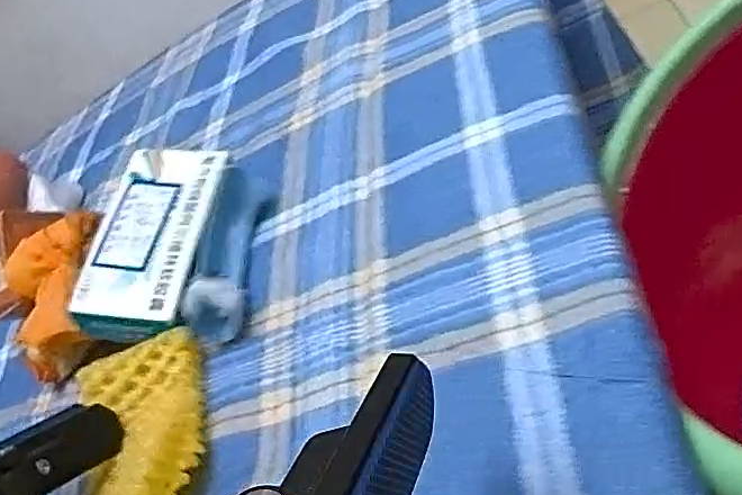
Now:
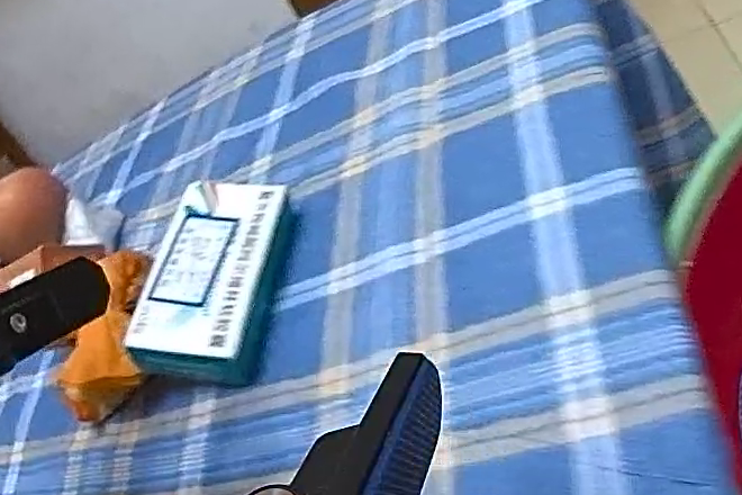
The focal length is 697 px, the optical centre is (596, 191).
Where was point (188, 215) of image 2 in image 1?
[132, 181]
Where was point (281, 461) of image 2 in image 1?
[227, 396]
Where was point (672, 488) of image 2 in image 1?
[604, 387]
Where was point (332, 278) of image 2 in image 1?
[278, 221]
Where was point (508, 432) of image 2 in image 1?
[441, 346]
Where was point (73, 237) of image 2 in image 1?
[35, 206]
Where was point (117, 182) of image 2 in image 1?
[78, 161]
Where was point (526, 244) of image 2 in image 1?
[463, 170]
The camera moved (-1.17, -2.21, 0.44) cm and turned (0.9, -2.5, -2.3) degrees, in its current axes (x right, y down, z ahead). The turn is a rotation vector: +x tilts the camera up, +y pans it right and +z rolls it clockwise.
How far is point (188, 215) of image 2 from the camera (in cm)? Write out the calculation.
Match in image 1: (132, 181)
Lens distortion: too large to triangulate
Depth ≈ 25.6 cm
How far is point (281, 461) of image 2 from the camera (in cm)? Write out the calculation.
Match in image 1: (227, 396)
Lens distortion: too large to triangulate
Depth ≈ 19.7 cm
